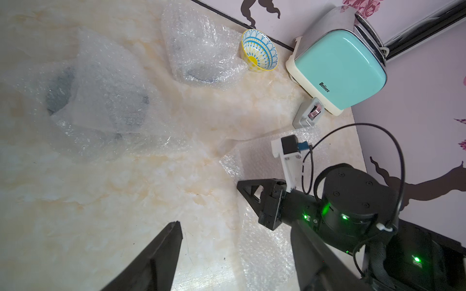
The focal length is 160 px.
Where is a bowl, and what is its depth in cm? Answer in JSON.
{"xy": [259, 55], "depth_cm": 48.0}
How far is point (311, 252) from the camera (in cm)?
7.4
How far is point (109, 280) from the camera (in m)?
0.232
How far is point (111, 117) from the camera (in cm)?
20.5
